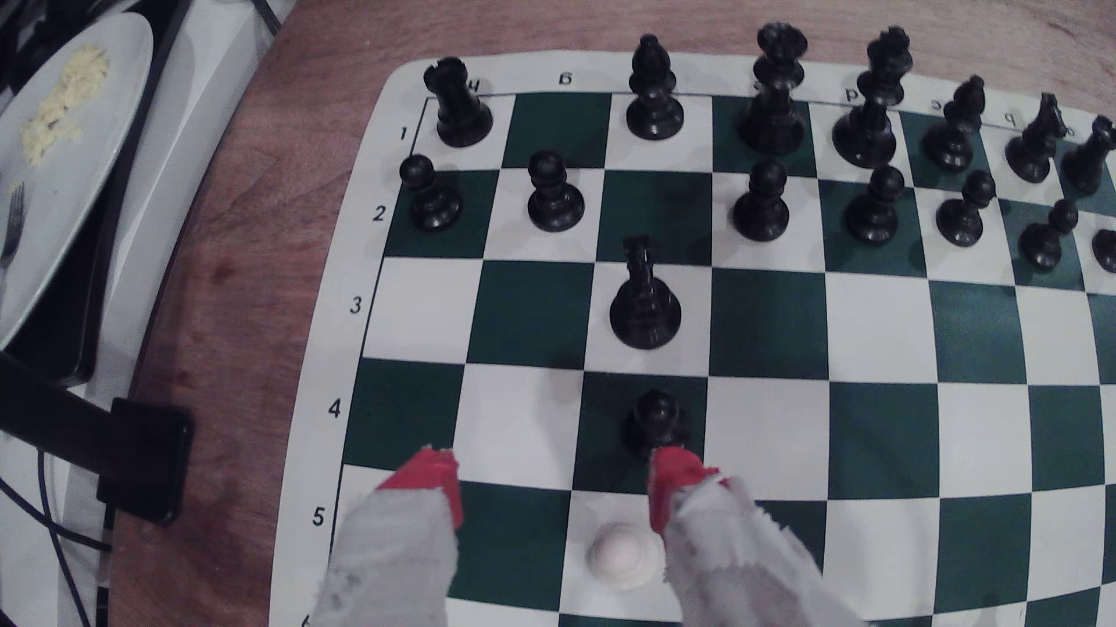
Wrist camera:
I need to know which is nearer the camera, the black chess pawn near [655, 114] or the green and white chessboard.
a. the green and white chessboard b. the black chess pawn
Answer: a.
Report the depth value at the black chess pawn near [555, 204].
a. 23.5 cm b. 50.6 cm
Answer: a.
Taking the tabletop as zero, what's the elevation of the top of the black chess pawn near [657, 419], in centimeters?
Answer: 1.6 cm
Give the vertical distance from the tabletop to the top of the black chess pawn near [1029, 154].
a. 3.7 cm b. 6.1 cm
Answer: a.
